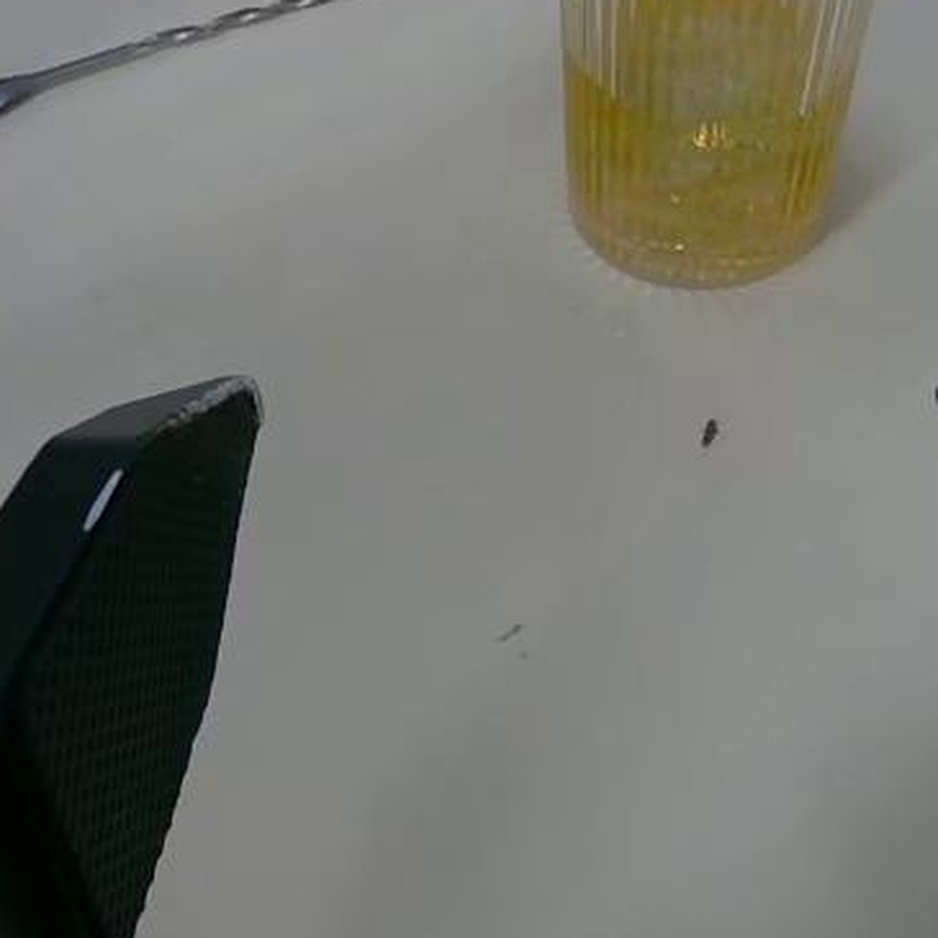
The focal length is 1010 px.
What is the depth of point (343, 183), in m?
0.284
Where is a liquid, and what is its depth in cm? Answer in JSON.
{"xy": [702, 124], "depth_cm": 21.5}
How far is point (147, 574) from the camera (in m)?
0.073
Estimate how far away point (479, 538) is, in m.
0.209
